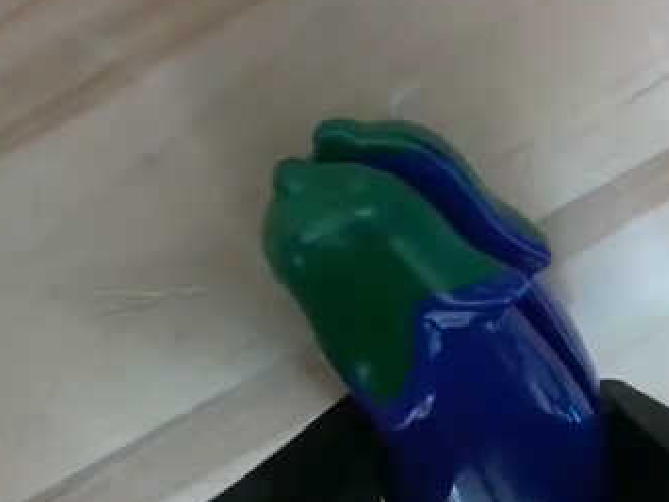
- distance camera to the surface at x=551, y=268: 90 mm
- depth of the surface at x=315, y=64: 69 mm
- the purple eggplant at x=461, y=415 distance from lens: 76 mm
- true distance the surface at x=661, y=162 to the purple eggplant at x=461, y=415: 42 mm
- lens-to-surface at x=29, y=398 distance: 88 mm
- depth to the surface at x=386, y=417: 75 mm
- depth to the surface at x=500, y=364: 74 mm
